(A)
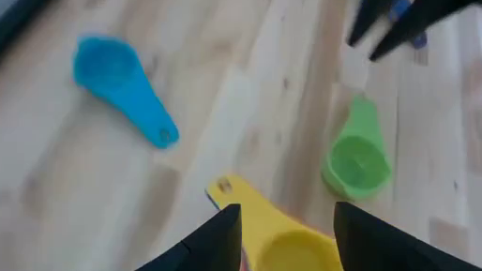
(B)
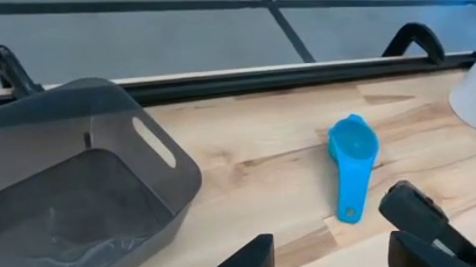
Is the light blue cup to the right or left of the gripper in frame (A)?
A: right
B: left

B: left

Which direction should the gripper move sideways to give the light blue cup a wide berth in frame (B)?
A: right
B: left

B: left

